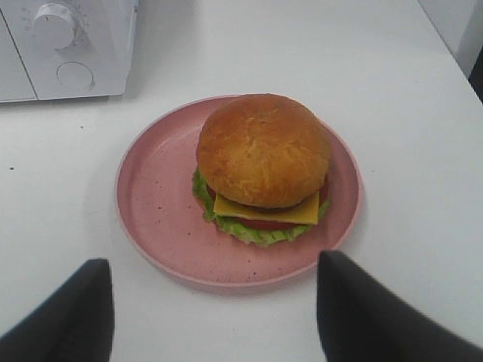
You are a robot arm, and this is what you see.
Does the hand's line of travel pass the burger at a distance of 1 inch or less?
no
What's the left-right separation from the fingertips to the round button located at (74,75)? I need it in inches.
Roughly 4.9 inches to the left.
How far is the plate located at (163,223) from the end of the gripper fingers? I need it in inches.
Roughly 11.8 inches.
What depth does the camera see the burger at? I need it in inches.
I'd estimate 13.3 inches.
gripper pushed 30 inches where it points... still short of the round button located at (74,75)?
no
